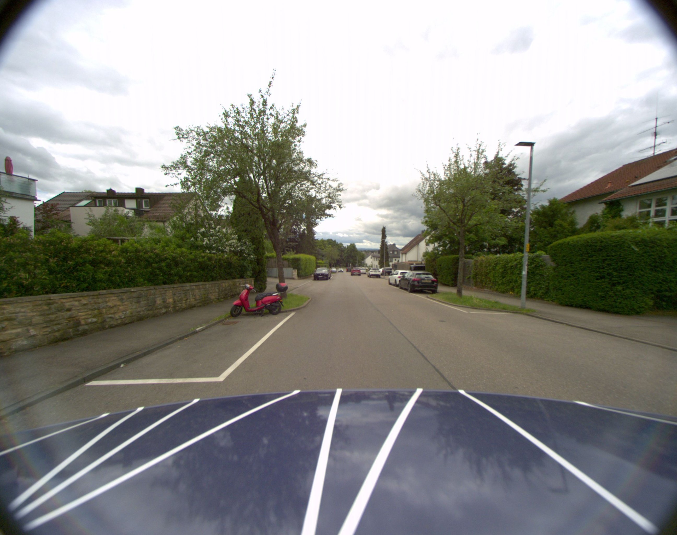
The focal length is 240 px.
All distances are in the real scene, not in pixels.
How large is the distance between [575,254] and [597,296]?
1614mm

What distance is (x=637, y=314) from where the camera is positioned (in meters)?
7.36

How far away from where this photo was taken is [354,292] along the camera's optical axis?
17454mm

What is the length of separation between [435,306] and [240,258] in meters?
11.5

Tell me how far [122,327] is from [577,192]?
31.4 metres

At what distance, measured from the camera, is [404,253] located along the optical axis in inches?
2338

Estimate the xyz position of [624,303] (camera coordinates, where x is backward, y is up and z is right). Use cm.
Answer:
(-738, -103, 883)

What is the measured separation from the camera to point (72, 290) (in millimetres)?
5170

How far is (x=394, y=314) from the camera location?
8.89 m

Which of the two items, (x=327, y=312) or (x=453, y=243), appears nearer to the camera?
(x=327, y=312)

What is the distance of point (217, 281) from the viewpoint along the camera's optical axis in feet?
37.2

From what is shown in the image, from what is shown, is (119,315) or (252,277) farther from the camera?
(252,277)

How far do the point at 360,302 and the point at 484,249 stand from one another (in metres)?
20.3

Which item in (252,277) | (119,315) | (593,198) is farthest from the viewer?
(593,198)

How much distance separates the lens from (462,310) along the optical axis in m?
9.72

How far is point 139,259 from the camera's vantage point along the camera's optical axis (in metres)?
6.87

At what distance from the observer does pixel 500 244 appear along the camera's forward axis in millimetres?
19884

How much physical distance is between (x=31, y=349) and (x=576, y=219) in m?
25.4

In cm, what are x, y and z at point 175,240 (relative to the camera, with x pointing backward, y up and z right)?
(-1348, 168, -931)

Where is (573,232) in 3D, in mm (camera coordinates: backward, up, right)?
(-16201, 2546, 15898)

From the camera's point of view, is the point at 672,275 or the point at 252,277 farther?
the point at 252,277

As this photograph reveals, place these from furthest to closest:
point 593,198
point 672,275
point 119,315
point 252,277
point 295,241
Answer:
point 295,241
point 593,198
point 252,277
point 672,275
point 119,315

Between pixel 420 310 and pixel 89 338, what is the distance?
9968 mm
